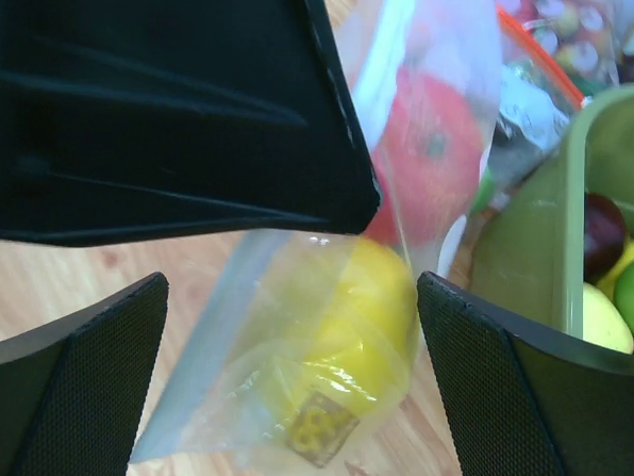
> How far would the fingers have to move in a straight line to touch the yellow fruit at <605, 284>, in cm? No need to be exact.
I'd put it at 29 centimeters.
